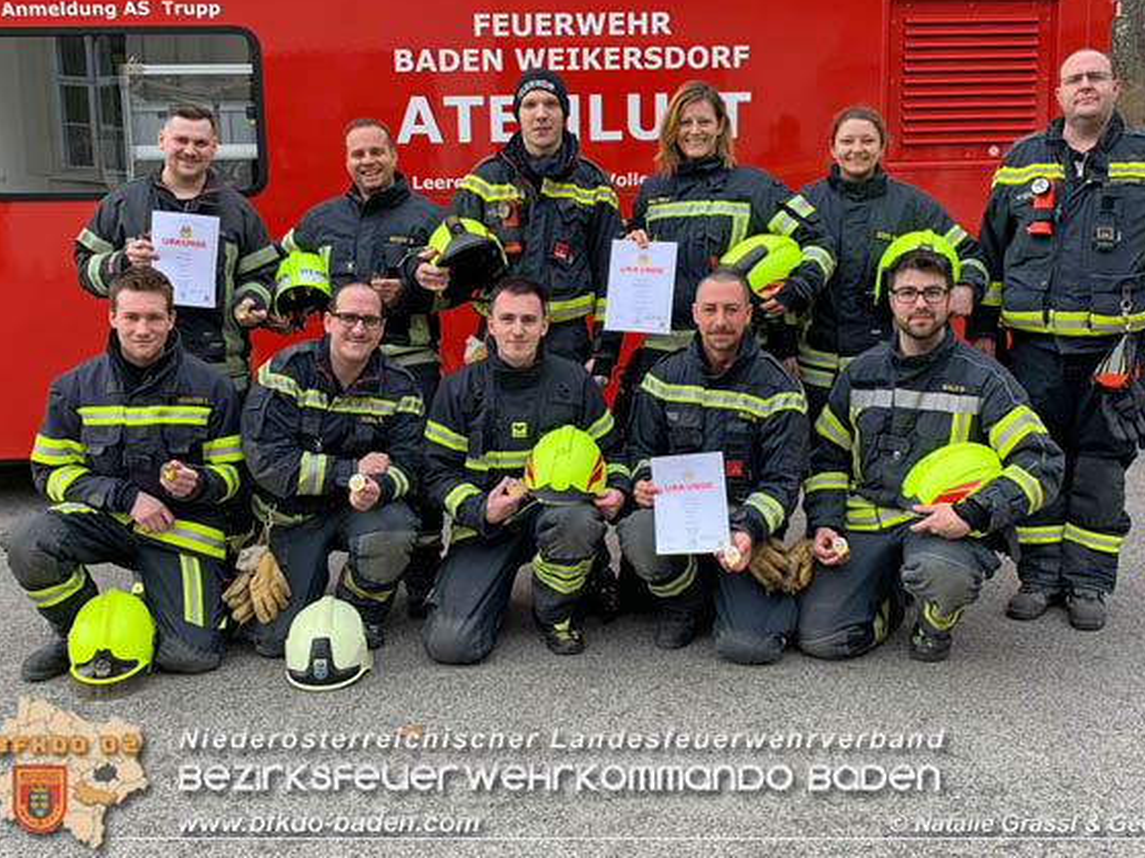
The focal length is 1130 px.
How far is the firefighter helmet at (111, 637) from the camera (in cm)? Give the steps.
Edge pixels: (111, 588), (111, 685)
Actual span ≈ 31.4 cm
Span in the image = 685 - 588 = 97 px
Depth = focal length * actual span / span in the image = 1130 * 31.4 / 97 = 365.8 cm
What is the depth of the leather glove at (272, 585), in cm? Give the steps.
Edge pixels: (259, 554), (279, 614)
Actual span ≈ 21.9 cm
Span in the image = sqrt((279 - 259)^2 + (614 - 554)^2) = 63 px
Depth = focal length * actual span / span in the image = 1130 * 21.9 / 63 = 392.8 cm
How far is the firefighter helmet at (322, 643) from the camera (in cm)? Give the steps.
Edge pixels: (327, 595), (327, 691)
Actual span ≈ 31.6 cm
Span in the image = 691 - 595 = 96 px
Depth = focal length * actual span / span in the image = 1130 * 31.6 / 96 = 372.0 cm
